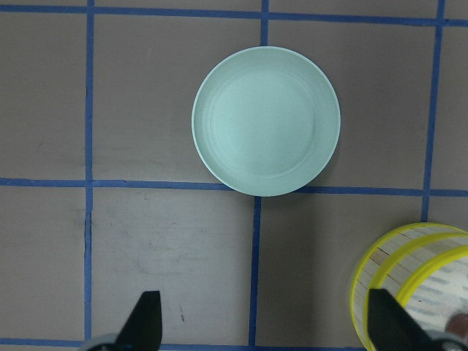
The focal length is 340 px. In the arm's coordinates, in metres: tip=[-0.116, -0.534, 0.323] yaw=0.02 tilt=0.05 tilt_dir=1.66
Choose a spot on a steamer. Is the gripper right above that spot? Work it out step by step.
Steamer: at (409, 286)
Spot straight below the gripper: (245, 203)
Error right in the picture ≈ 0.177 m
Error up in the picture ≈ -0.076 m
Picture right, in the arm's axes = (cos(yaw), sin(yaw)) = (cos(0.02), sin(0.02)) = (1.000, 0.020)
Picture up, in the arm's axes = (-sin(yaw), cos(yaw)) = (-0.020, 1.000)
Move = error right × picture right + error up × picture up = 0.177 × (1.000, 0.020) + (-0.076) × (-0.020, 1.000) = (0.179, -0.072) m
New position = tip + move = (-0.116, -0.534) + (0.179, -0.072) = (0.063, -0.606) m
Distance to move = √(0.179² + (-0.072)²) = 0.193 m
Lined up (within 0.02 m)? 0.193 ≥ 0.02, so no
